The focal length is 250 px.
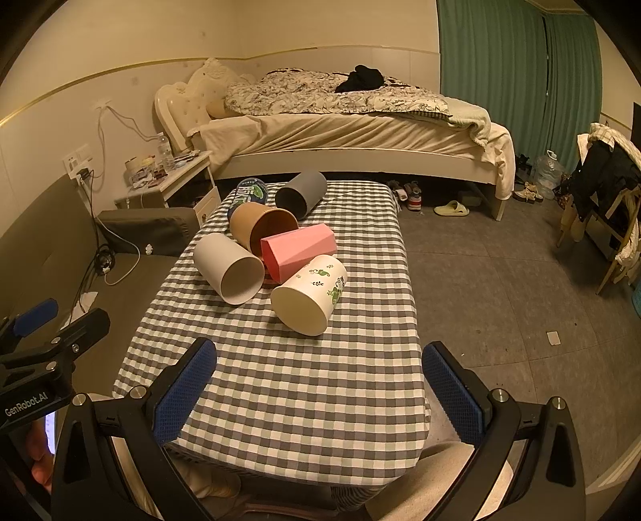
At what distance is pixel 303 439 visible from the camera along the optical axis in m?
0.195

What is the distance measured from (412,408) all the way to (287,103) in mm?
1545

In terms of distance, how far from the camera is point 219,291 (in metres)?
0.288

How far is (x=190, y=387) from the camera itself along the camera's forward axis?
0.256ft

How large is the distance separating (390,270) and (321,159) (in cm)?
106.2

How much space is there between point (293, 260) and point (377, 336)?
138 millimetres

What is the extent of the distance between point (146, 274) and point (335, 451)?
804 mm

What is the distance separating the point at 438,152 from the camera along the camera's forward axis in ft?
3.626

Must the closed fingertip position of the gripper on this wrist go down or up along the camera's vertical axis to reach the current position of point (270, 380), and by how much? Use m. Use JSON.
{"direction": "down", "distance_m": 0.083}

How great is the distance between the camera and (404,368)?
9.48 inches

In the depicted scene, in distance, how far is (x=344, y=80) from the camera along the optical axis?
145.8cm

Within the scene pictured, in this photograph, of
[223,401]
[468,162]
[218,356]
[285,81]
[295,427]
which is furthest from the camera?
[285,81]

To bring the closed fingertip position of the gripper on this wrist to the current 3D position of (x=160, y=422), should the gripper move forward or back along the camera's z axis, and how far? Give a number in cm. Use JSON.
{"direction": "back", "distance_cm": 7.4}

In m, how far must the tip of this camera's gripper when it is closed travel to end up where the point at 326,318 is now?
0.122

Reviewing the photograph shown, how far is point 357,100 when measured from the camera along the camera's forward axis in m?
1.081

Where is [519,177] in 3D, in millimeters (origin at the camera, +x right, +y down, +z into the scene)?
(2026, -932, 1776)

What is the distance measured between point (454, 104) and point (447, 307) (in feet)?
3.877

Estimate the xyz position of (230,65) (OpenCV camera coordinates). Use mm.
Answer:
(-850, -1937, 1627)

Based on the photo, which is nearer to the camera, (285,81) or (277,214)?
(277,214)

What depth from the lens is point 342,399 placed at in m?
0.223

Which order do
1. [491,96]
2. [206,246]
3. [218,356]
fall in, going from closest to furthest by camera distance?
1. [218,356]
2. [206,246]
3. [491,96]

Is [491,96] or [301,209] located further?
[491,96]

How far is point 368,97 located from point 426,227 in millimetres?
780

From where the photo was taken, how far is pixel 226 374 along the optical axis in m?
0.249

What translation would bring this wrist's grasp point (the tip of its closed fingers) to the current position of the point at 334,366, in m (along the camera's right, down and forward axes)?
(0.014, 0.068, 0.122)

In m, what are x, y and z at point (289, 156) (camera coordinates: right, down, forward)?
(-0.168, -0.611, 1.236)

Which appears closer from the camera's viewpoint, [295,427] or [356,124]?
[295,427]
